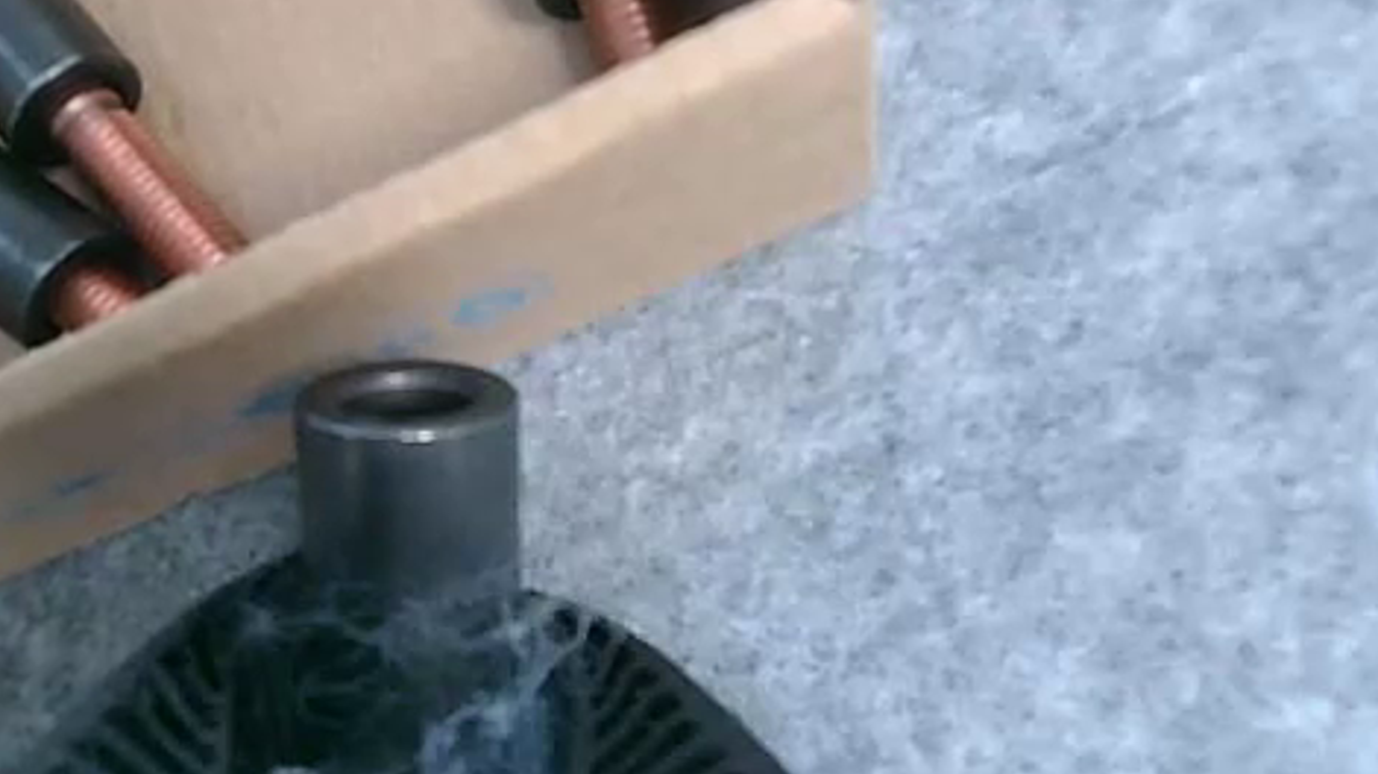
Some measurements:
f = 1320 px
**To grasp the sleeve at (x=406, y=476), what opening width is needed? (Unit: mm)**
18

